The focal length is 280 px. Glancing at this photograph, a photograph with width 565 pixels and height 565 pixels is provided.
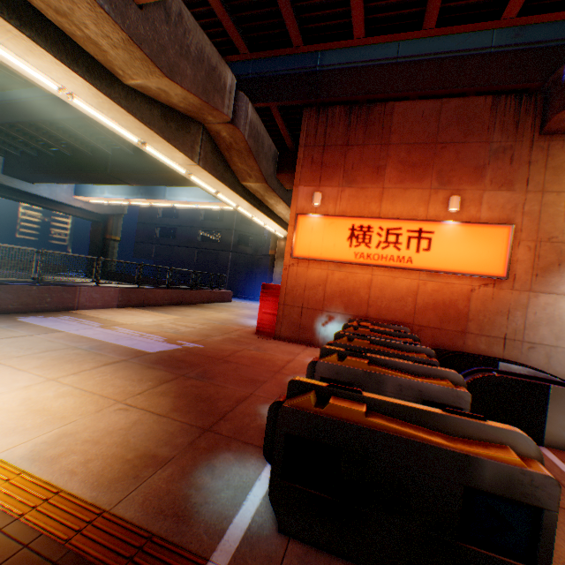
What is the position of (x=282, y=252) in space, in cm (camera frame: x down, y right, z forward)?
(-260, 4, 2480)

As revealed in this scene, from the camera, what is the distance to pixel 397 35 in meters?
7.64

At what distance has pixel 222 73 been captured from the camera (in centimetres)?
923

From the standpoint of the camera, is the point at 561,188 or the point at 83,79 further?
the point at 561,188

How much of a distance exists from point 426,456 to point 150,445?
2.97 meters

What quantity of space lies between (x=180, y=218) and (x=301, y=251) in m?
36.0

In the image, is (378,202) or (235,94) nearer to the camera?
(378,202)

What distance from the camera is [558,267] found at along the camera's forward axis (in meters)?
8.22

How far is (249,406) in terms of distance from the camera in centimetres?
469

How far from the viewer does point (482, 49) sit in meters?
9.10

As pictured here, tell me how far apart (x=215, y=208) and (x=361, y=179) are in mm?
16550

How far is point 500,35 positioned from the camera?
895 cm

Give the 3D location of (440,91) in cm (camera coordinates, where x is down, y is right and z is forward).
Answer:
(-639, 529, 944)

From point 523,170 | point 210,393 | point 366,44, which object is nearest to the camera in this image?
point 210,393

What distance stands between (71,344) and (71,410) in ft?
11.7

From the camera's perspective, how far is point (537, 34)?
8648 mm

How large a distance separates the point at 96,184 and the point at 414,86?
2161cm

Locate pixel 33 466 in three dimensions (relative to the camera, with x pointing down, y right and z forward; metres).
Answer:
(1.80, -2.44, 2.77)

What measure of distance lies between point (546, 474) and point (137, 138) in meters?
11.4

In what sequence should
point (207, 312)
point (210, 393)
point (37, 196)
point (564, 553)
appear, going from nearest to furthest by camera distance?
point (564, 553), point (210, 393), point (207, 312), point (37, 196)

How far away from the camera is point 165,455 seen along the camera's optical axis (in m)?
3.20

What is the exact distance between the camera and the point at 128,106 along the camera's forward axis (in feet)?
25.3
